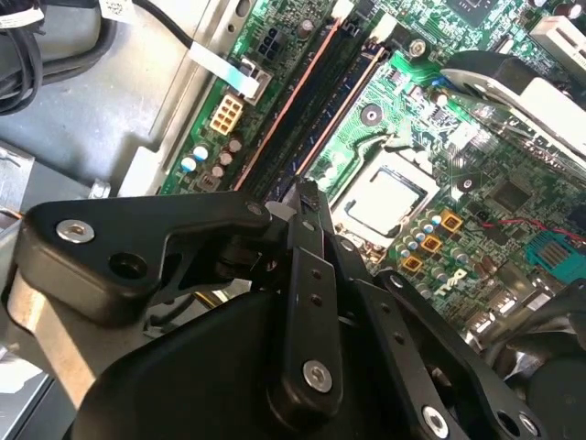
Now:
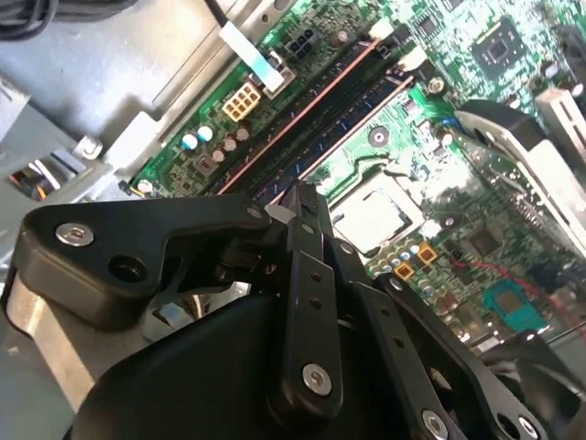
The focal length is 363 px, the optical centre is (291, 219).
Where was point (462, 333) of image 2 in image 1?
[510, 295]
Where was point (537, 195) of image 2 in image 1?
[542, 138]
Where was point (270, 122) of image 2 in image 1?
[259, 127]
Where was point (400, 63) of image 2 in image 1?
[371, 36]
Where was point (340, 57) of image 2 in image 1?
[310, 46]
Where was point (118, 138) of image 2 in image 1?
[126, 176]
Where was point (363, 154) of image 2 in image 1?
[359, 136]
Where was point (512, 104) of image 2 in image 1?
[505, 46]
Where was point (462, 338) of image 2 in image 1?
[510, 302]
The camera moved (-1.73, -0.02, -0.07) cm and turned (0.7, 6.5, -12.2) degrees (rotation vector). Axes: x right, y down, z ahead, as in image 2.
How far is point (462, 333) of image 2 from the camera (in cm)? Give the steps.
Match in image 1: (510, 295)
Lens distortion: small
With the camera's turn undone = (510, 295) rotated by (-0.7, -6.5, 12.2) degrees = (438, 333)
Disparity in x = 438 - 462 = -24 px
Pixels from centre = 438 - 291 = 147 px
Depth = (focal length * move right - pixels from centre * move ahead) / disparity = (363 * (-1.73) - 147 * (-0.07)) / (-24) = (-627.99 - (-10.29)) / (-24) = -617.7 / (-24) = 25.7 cm
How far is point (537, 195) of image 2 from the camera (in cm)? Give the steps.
Match in image 1: (542, 138)
Lens distortion: small
With the camera's turn undone = (542, 138) rotated by (-0.7, -6.5, 12.2) degrees = (495, 195)
Disparity in x = 495 - 537 = -42 px
Pixels from centre = 495 - 291 = 204 px
Depth = (focal length * move right - pixels from centre * move ahead) / disparity = (363 * (-1.73) - 204 * (-0.07)) / (-42) = (-627.99 - (-14.28)) / (-42) = -613.71 / (-42) = 14.6 cm
